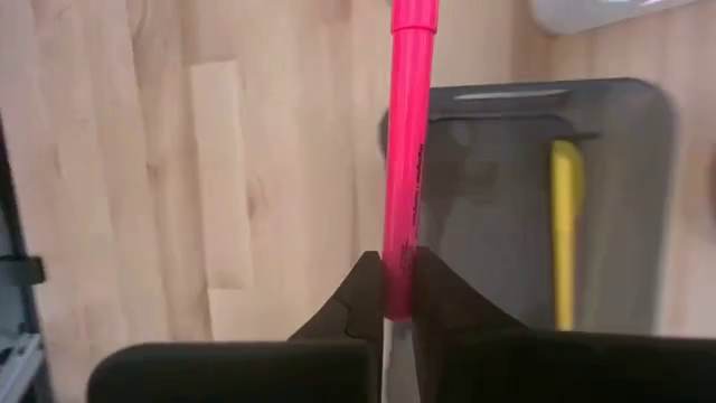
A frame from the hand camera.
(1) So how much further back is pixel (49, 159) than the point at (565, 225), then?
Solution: around 8.7 cm
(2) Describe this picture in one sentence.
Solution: A dark gripper holds a bright pink pen-like object above a wooden surface, beside a dark gray tray with a yellow item in it.
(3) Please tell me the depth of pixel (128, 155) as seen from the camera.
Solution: around 31.7 cm
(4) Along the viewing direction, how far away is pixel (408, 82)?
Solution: around 8.6 cm
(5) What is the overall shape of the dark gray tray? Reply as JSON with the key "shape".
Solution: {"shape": "rectangle with rounded corners"}
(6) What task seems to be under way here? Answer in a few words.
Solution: Moving a pink pen-like object
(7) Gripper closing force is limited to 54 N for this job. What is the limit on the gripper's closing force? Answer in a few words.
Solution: 54 N
